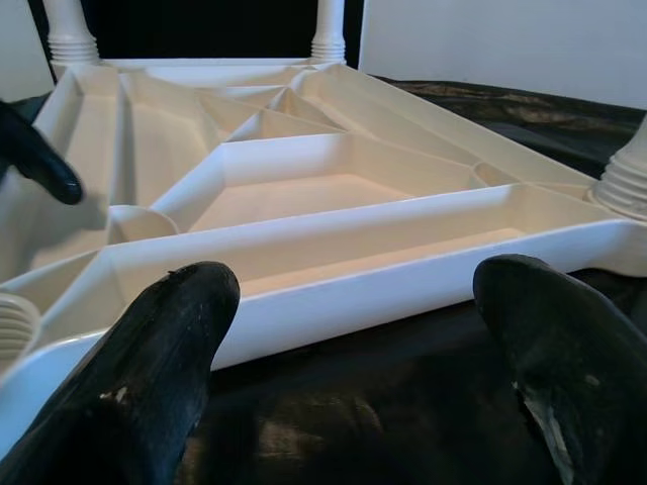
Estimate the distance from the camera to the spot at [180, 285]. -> approximately 77 millimeters
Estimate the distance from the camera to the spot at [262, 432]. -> approximately 143 millimeters
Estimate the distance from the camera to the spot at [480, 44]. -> approximately 647 millimeters
